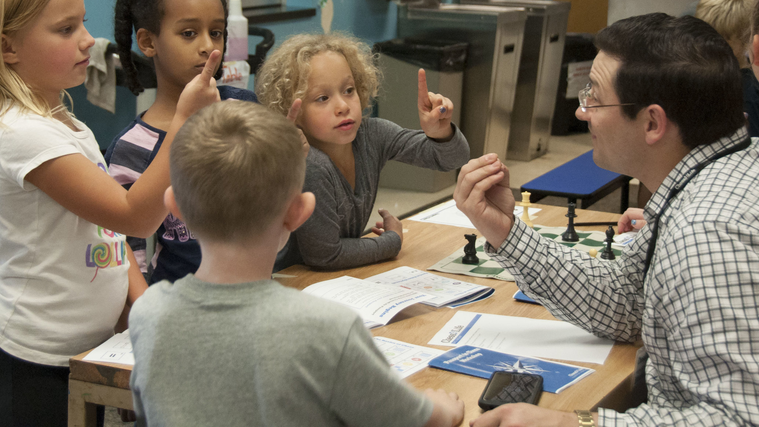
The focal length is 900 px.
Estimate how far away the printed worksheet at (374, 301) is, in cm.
187.1
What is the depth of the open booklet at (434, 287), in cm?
199.0
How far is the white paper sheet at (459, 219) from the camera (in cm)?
264.1
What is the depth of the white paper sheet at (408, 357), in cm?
163.2
